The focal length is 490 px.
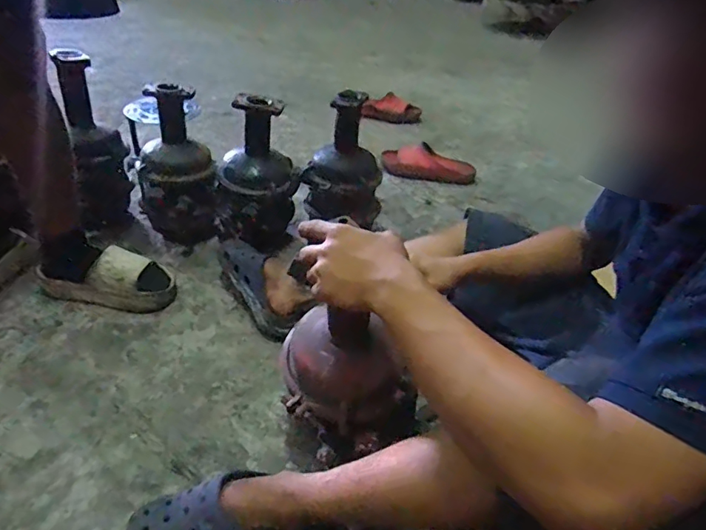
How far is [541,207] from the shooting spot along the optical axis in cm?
131.6

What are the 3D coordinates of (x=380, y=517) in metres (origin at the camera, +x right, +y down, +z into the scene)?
(0.027, 0.253, 0.489)

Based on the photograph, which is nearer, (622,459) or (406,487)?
(622,459)

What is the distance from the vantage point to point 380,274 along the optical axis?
0.44 metres

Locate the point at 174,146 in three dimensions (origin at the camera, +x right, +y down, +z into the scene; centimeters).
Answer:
(-37.8, -25.1, 103.0)

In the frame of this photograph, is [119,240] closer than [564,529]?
No

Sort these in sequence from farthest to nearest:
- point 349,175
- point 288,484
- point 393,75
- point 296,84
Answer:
point 393,75, point 296,84, point 349,175, point 288,484

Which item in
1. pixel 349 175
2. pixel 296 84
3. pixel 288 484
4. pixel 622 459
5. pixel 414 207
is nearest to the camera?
pixel 622 459

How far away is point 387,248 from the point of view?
0.46m

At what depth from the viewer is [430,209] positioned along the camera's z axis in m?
1.28

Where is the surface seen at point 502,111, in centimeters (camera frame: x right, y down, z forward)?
(58.6, -60.3, 191.6)

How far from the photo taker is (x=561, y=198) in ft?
4.52

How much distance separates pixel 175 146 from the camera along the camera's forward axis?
1.03 m

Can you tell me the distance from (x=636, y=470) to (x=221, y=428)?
611mm

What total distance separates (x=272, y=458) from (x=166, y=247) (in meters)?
0.59

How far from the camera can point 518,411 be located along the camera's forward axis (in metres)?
0.35

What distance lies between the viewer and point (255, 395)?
0.81 m

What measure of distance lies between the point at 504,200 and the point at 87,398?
107.5 cm

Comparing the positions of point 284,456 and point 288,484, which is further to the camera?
point 284,456

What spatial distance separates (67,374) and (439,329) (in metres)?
0.71

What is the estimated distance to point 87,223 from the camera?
1.07m

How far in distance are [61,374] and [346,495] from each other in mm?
589

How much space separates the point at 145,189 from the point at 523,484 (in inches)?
37.70
